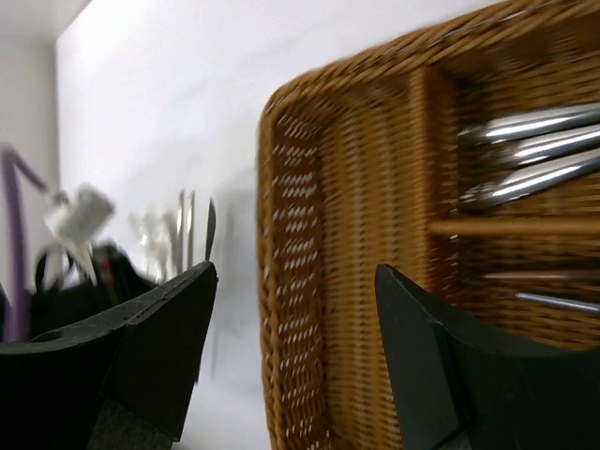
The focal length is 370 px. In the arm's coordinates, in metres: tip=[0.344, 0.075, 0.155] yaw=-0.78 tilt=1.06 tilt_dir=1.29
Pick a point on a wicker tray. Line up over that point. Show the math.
Wicker tray: pixel (366, 169)
Spot straight below the gripper: (429, 251)
Gap right in the picture ≈ -0.047 m
Gap up in the picture ≈ 0.060 m
Picture right, in the arm's axes = (cos(yaw), sin(yaw)) = (cos(-0.78), sin(-0.78)) = (0.711, -0.703)
Picture up, in the arm's axes = (-sin(yaw), cos(yaw)) = (0.703, 0.711)
Move = gap right × picture right + gap up × picture up = -0.047 × (0.711, -0.703) + 0.060 × (0.703, 0.711) = (0.009, 0.076) m
New position = tip + move = (0.344, 0.075) + (0.009, 0.076) = (0.353, 0.151) m
Length of the move = √(0.009² + 0.076²) = 0.077 m
Lined up to begin with (within 0.02 m)? 0.077 ≥ 0.02, so no
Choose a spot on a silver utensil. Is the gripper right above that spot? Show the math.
Silver utensil: pixel (534, 178)
Spot straight below the gripper: (429, 251)
Gap right in the picture ≈ 0.063 m
Gap up in the picture ≈ 0.044 m
Picture right, in the arm's axes = (cos(yaw), sin(yaw)) = (cos(-0.78), sin(-0.78)) = (0.711, -0.703)
Picture up, in the arm's axes = (-sin(yaw), cos(yaw)) = (0.703, 0.711)
Move = gap right × picture right + gap up × picture up = 0.063 × (0.711, -0.703) + 0.044 × (0.703, 0.711) = (0.076, -0.013) m
New position = tip + move = (0.344, 0.075) + (0.076, -0.013) = (0.420, 0.062) m
Length of the move = √(0.076² + (-0.013)²) = 0.077 m
Lined up (within 0.02 m)? 0.077 ≥ 0.02, so no
